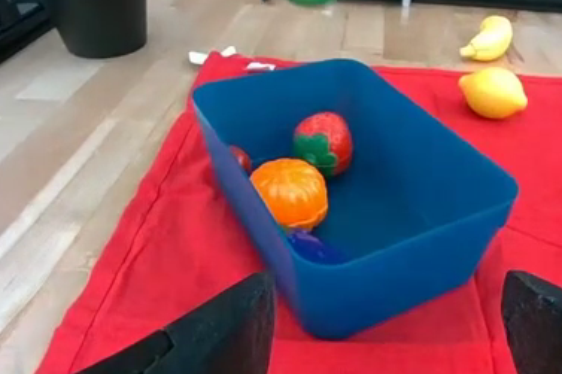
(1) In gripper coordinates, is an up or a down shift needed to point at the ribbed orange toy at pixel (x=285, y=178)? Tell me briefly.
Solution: The gripper should go down.
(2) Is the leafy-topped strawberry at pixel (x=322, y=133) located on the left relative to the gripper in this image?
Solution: yes
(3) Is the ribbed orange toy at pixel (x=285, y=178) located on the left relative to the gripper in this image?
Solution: yes
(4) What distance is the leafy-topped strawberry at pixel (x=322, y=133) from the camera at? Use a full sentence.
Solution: The estimated depth of the leafy-topped strawberry at pixel (x=322, y=133) from the camera is 323mm.
